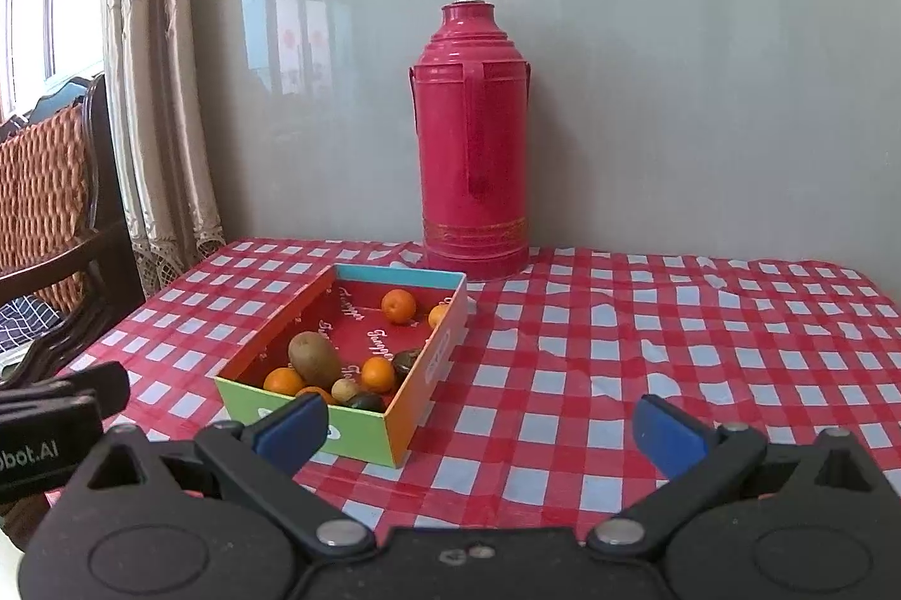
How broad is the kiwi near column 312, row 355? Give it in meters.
0.05
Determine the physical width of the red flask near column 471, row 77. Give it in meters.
0.14
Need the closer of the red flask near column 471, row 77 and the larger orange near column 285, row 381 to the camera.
larger orange
